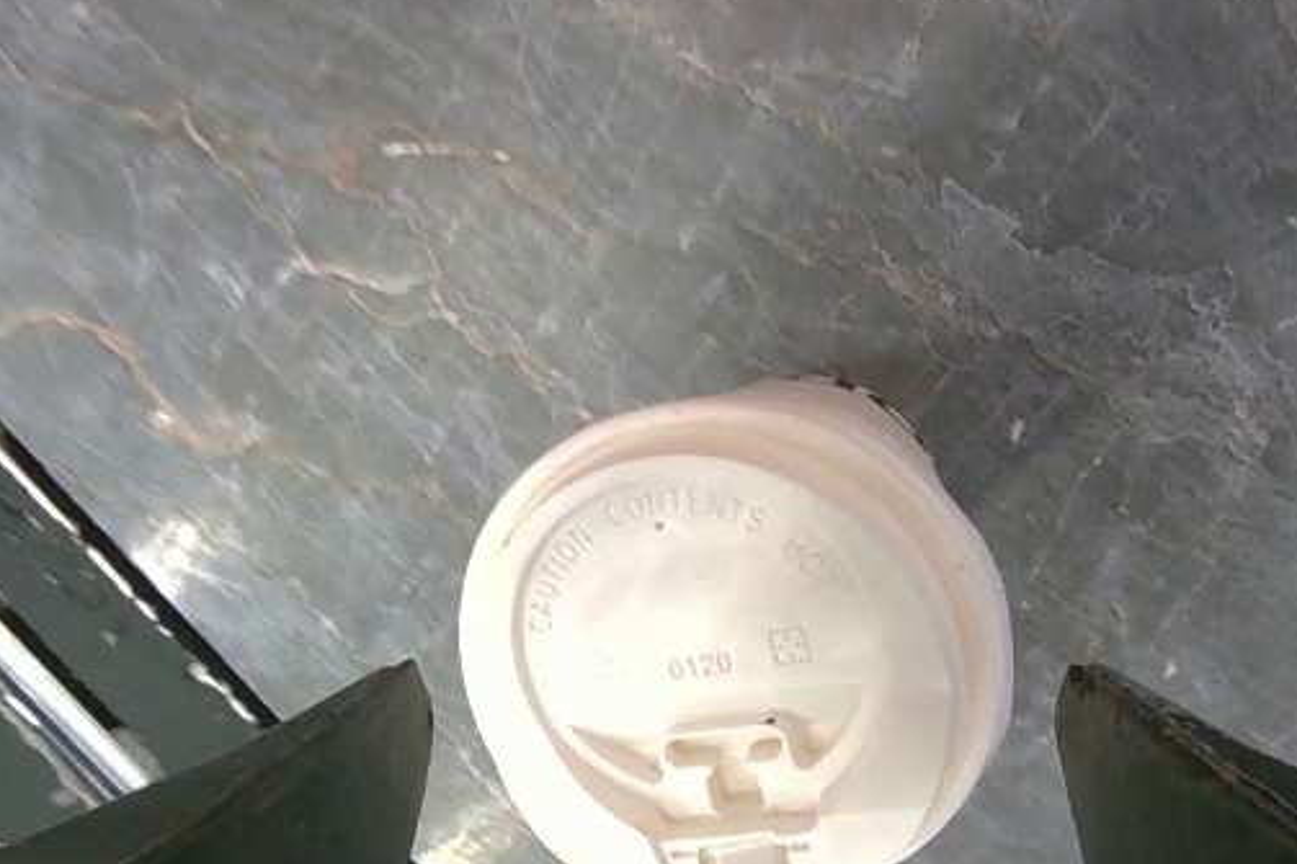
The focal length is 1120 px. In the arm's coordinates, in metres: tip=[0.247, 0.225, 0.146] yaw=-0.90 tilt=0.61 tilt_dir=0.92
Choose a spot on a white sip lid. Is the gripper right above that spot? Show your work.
White sip lid: pixel (738, 664)
Spot straight below the gripper: (764, 636)
Offset right in the picture ≈ -0.004 m
Offset up in the picture ≈ -0.005 m
Picture right, in the arm's axes = (cos(yaw), sin(yaw)) = (cos(-0.90), sin(-0.90)) = (0.622, -0.783)
Picture up, in the arm's axes = (-sin(yaw), cos(yaw)) = (0.783, 0.622)
Move = offset right × picture right + offset up × picture up = -0.004 × (0.622, -0.783) + (-0.005) × (0.783, 0.622) = (-0.006, 0.000) m
Target = tip + move = (0.247, 0.225) + (-0.006, 0.000) = (0.241, 0.225) m
Length of the move = √((-0.006)² + 0.000²) = 0.006 m
Lined up (within 0.02 m)? 0.006 < 0.02, so yes
